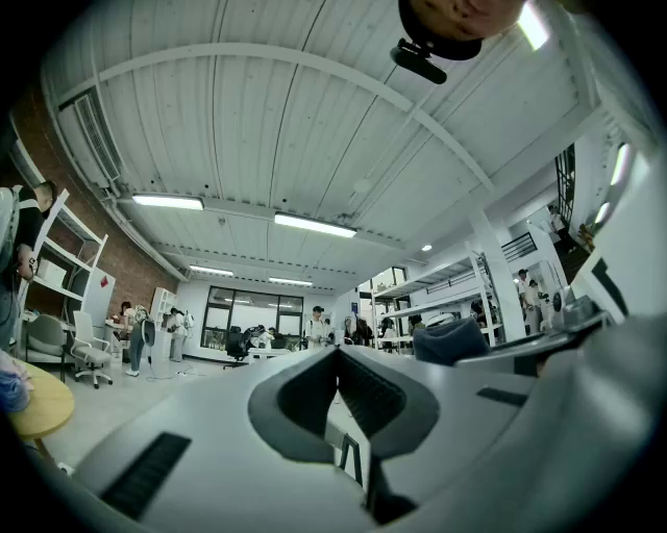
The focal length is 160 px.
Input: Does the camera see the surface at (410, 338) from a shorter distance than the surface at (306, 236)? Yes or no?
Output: yes
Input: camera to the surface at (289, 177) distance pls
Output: About 5.9 feet from the camera.
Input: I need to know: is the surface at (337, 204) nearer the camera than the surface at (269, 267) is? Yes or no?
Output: yes
